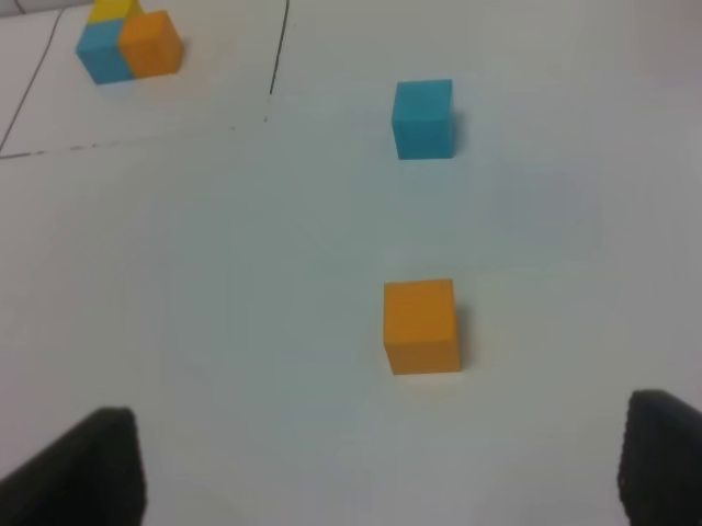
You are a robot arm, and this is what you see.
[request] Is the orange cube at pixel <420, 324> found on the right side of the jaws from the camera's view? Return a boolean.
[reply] true
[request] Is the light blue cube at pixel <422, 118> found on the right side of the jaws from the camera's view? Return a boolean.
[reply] true
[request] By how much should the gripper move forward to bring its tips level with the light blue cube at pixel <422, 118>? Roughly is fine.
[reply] Close to 36 centimeters.
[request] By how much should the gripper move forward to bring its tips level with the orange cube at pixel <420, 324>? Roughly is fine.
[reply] The orange cube at pixel <420, 324>: 22 centimeters.
